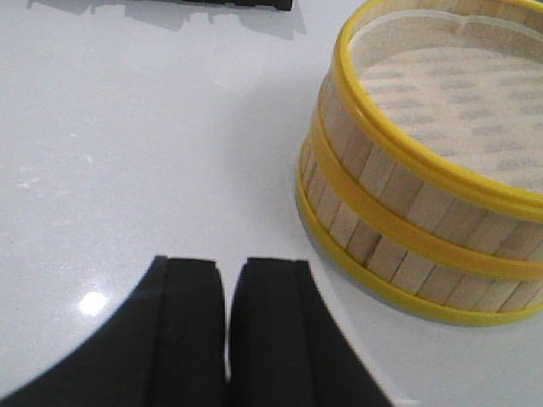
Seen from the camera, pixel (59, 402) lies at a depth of 7.1 cm.
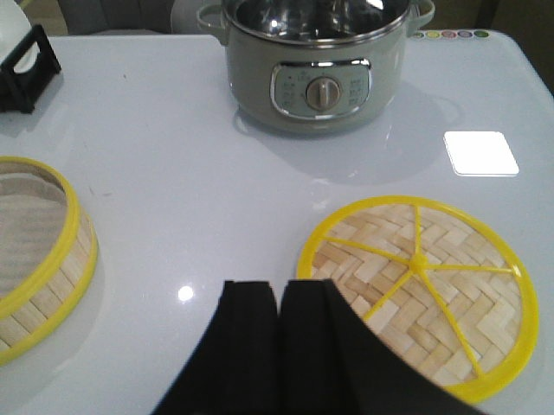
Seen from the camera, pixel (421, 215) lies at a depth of 45.7 cm.
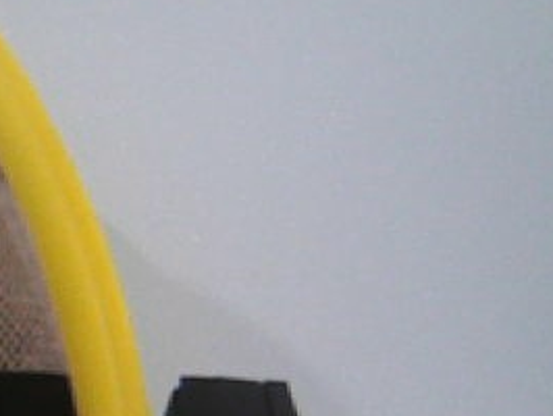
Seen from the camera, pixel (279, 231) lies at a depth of 23.8 cm.
